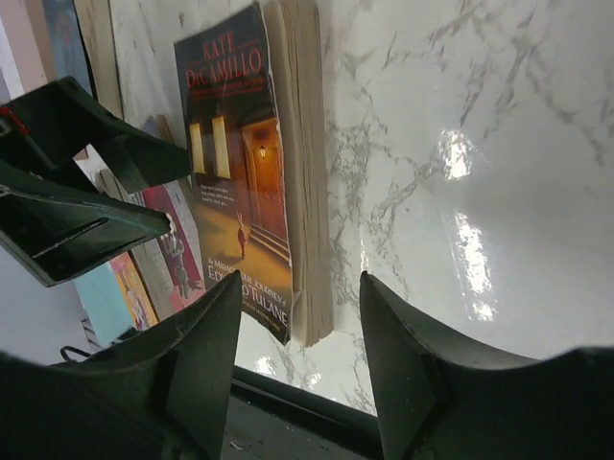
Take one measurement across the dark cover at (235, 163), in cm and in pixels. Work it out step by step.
True size ≈ 19.3 cm
Opposite edges: (219, 24), (254, 317)
Size in the image = √((254 - 219)² + (317 - 24)²) = 295 px
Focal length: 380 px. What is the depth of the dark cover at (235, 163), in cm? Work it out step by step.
Depth = focal length × true size / size in the image = 380 × 19.3 / 295 = 24.9 cm
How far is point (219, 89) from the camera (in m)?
0.238
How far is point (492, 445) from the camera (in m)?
0.052
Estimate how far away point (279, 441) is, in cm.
34.8
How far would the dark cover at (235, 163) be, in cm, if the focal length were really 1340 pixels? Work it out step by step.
Depth = focal length × true size / size in the image = 1340 × 19.3 / 295 = 87.7 cm
